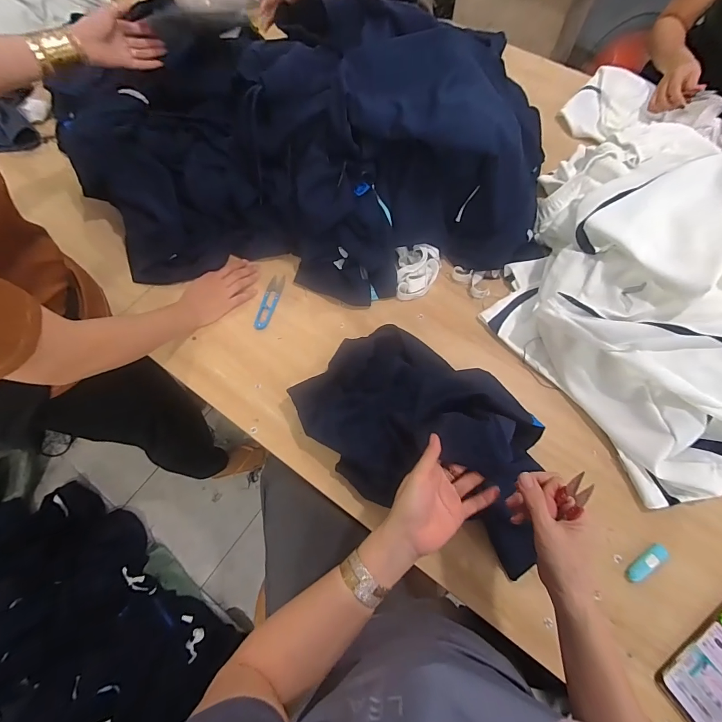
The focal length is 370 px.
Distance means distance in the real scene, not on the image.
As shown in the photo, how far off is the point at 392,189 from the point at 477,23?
1693 mm

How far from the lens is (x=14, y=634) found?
927mm

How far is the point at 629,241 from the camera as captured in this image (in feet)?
1.69

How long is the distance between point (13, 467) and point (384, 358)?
1.38 meters

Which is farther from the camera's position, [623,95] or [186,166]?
[623,95]

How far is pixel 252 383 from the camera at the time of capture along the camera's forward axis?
622 millimetres

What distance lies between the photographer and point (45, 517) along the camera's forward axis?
1.15 meters

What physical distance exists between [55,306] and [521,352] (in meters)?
0.70

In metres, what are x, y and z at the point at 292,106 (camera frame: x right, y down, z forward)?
(-0.109, -0.404, 0.581)

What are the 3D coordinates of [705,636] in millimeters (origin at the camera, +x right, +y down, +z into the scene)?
(438, 351, 465)

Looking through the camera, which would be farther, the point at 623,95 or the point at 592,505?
the point at 623,95

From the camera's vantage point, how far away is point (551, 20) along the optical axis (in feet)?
5.04

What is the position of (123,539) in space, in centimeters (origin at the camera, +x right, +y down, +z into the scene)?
(-75.5, 56.8, 116.2)

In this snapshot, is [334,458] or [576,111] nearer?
[334,458]

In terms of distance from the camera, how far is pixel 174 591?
1.13 metres

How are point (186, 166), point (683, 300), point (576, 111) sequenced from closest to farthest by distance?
point (683, 300), point (186, 166), point (576, 111)

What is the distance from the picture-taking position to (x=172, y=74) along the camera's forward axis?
0.70 meters

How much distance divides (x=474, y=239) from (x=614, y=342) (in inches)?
11.39

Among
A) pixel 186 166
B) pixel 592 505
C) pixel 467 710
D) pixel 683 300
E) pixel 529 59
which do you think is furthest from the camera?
pixel 529 59

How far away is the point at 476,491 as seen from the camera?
0.42m

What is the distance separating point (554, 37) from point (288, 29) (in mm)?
1587

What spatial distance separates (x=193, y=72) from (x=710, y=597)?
3.986ft

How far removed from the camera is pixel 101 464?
4.225ft
